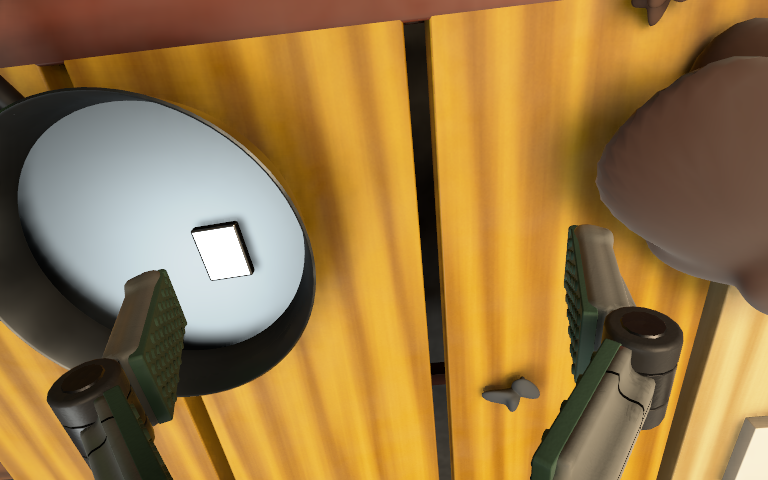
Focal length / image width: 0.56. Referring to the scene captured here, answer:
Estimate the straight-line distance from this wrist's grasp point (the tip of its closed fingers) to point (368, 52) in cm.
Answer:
18.1

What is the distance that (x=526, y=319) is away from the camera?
37.8 cm

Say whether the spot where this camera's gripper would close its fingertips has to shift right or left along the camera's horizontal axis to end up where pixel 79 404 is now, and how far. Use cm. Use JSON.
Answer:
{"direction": "left", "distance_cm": 6.3}

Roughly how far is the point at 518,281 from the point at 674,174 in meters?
0.14

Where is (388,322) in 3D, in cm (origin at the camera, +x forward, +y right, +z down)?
(37.9, 0.4, 7.1)

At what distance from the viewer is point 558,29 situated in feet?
0.90

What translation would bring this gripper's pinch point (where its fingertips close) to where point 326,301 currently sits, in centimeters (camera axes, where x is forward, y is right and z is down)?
(21.1, -4.3, 3.9)

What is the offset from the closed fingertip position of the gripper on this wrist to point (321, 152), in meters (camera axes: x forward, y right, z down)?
(0.152, -0.038, -0.075)

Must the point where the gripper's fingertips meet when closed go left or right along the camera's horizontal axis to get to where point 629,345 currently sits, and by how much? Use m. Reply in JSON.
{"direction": "right", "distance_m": 0.059}

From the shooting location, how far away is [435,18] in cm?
27.2

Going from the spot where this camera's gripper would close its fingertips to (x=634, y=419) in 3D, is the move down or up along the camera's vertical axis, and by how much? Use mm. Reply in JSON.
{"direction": "down", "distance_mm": 23}

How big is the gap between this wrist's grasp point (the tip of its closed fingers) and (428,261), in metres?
1.03

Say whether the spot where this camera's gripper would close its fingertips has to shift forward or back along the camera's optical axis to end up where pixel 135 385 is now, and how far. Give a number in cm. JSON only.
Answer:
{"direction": "back", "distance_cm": 4.2}

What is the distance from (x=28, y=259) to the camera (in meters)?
0.34

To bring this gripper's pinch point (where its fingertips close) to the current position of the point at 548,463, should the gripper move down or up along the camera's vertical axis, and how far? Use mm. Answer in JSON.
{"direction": "down", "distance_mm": 25}

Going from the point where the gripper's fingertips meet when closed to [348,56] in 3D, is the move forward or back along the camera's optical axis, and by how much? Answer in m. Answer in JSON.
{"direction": "forward", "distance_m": 0.124}

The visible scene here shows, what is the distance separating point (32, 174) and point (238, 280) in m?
0.16

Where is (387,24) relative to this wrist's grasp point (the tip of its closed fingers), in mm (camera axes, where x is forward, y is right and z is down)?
(116, 8, -147)

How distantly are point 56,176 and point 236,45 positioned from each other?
0.16 m

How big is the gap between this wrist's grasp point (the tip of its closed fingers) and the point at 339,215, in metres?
0.18
